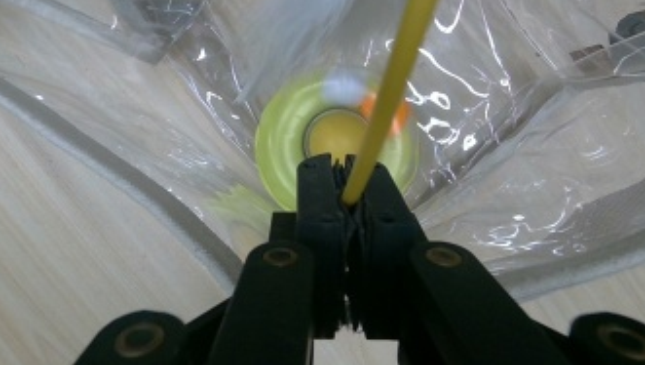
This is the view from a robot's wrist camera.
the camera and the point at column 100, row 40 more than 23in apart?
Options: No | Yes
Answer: No
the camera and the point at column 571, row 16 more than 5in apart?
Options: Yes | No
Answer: Yes
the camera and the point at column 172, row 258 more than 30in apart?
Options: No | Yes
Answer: No
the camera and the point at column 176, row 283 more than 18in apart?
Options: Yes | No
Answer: No
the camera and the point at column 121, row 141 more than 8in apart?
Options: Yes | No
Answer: Yes
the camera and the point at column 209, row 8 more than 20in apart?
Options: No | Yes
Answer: No
